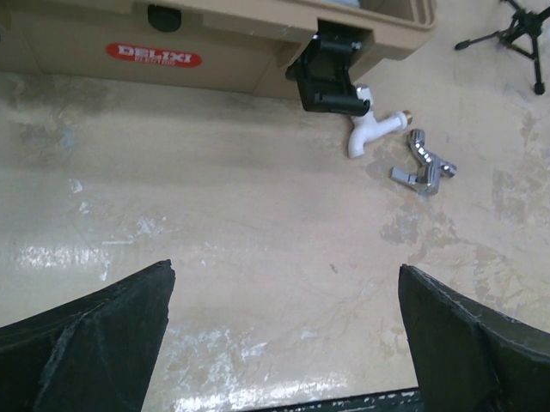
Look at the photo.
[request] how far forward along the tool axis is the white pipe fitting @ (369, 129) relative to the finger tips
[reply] 30.0 cm
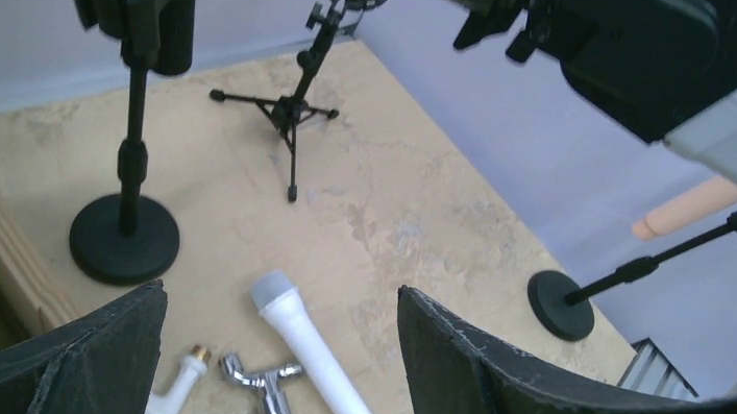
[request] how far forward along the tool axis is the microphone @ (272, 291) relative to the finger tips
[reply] 17.6 cm
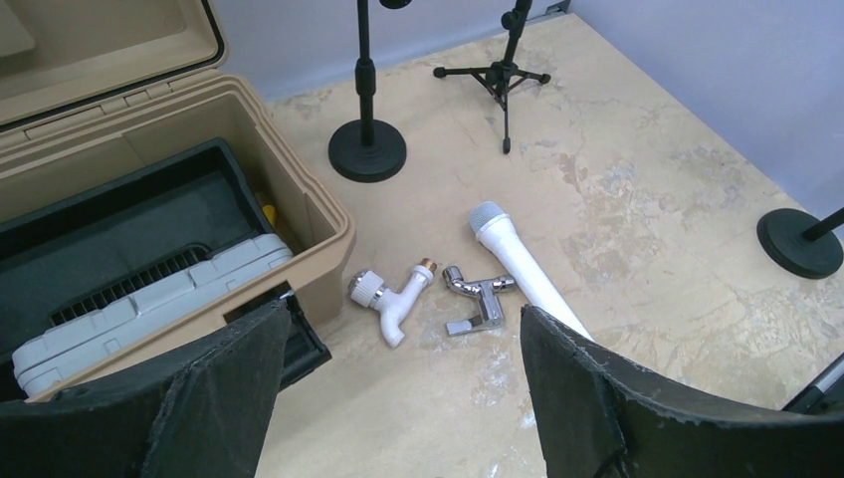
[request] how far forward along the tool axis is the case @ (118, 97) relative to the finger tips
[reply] 27.3 cm
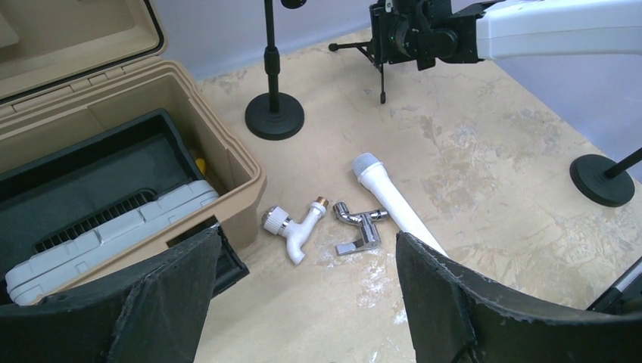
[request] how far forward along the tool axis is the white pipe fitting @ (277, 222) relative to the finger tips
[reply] 19.2 cm
